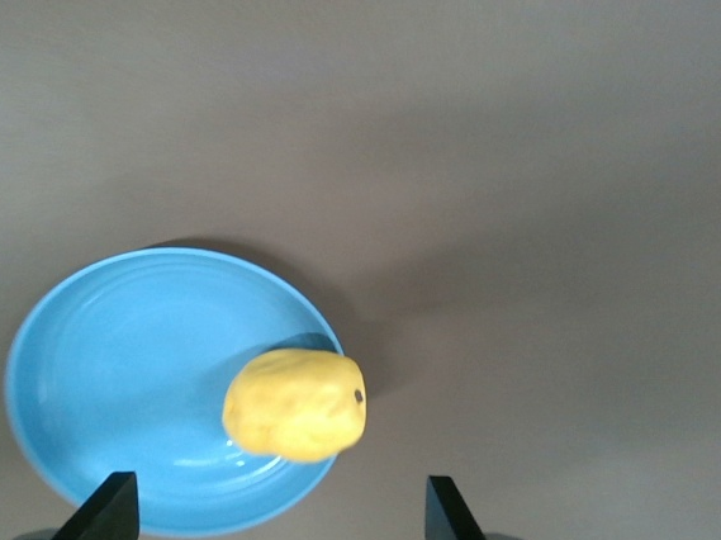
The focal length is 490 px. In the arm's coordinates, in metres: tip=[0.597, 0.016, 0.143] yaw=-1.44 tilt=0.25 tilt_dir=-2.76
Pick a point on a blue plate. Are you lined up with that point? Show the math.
Blue plate: at (126, 360)
Spot straight below the gripper: (282, 323)
Error right in the image ~ -0.098 m
Error up in the image ~ -0.022 m
Image right, in the arm's axes = (cos(yaw), sin(yaw)) = (cos(-1.44), sin(-1.44)) = (0.130, -0.991)
Image up, in the arm's axes = (-sin(yaw), cos(yaw)) = (0.991, 0.130)
Move = error right * image right + error up * image up = -0.098 * (0.130, -0.991) + (-0.022) * (0.991, 0.130) = (-0.035, 0.094) m
Goal = tip + move = (0.597, 0.016) + (-0.035, 0.094) = (0.562, 0.110) m
Distance to move = sqrt((-0.035)**2 + 0.094**2) = 0.100 m
Lined up (within 0.02 m)? 0.100 >= 0.02, so no
